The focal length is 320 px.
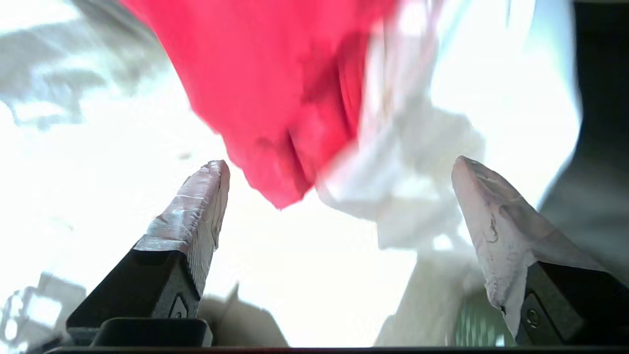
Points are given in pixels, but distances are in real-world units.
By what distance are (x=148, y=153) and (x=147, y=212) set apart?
114 mm

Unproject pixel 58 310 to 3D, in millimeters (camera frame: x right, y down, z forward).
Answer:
(-503, 262, 622)

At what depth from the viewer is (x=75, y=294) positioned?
0.619m

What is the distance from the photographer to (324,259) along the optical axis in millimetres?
582

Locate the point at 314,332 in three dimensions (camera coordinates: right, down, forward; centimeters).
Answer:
(0.3, 28.4, 57.9)

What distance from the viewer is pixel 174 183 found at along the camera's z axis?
23.85 inches

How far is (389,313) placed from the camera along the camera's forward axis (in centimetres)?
57.0

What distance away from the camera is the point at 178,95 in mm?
612

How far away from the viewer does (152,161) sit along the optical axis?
2.014 feet

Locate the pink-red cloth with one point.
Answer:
(275, 88)

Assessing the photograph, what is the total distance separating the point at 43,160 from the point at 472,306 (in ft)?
2.848

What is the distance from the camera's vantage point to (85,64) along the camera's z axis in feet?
2.053

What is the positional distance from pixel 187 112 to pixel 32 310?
501 millimetres

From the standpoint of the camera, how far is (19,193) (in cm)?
63.4

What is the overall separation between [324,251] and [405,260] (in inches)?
5.87
